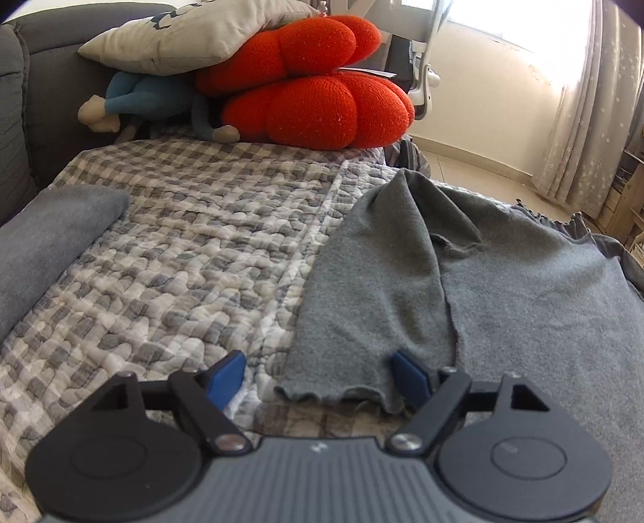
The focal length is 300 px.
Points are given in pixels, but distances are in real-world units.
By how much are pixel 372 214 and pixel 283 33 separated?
0.36 m

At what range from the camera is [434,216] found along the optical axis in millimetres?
267

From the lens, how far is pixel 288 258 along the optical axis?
23.0 centimetres

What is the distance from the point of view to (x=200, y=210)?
10.85 inches

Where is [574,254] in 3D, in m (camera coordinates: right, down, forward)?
(0.318, -0.035, 0.270)

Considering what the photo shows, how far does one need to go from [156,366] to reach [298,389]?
86mm

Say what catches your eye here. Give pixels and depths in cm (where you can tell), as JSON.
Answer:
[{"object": "pale pillow", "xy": [193, 36]}, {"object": "checked quilt", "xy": [181, 250], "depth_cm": 23.7}, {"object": "stuffed doll", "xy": [133, 100], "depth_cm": 36.3}]

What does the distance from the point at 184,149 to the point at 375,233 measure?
33.6 centimetres

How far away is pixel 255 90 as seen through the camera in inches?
16.53

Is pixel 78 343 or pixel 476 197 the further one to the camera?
pixel 476 197

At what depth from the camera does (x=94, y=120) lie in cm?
34.1

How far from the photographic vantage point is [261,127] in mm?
415

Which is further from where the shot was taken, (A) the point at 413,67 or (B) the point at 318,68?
(A) the point at 413,67

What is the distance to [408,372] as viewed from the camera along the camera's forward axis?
0.12 meters

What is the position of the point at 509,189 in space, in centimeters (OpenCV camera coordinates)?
(130.6, -64.0, 167.1)

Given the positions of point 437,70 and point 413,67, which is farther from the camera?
point 437,70

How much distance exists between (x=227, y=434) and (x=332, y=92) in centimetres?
44.7

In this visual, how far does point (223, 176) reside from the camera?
1.157 feet
